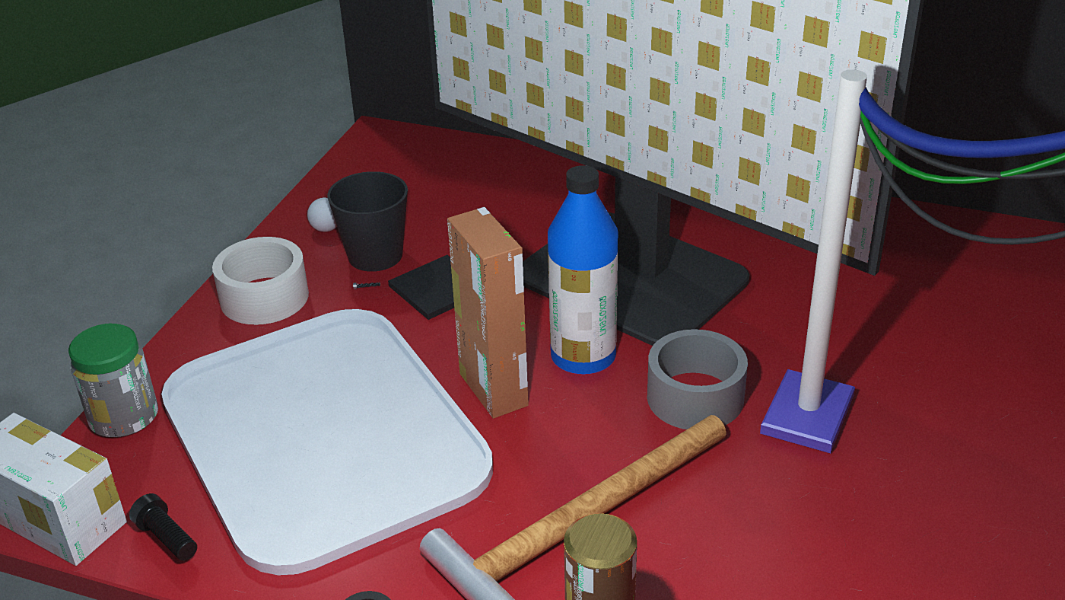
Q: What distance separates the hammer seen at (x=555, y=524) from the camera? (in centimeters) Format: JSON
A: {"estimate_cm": 107.8}
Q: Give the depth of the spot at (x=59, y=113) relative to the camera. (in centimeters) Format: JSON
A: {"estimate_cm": 330.1}
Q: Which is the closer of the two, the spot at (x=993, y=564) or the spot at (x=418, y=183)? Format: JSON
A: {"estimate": "spot at (x=993, y=564)"}
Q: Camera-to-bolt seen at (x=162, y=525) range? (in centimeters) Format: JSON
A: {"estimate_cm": 108.9}
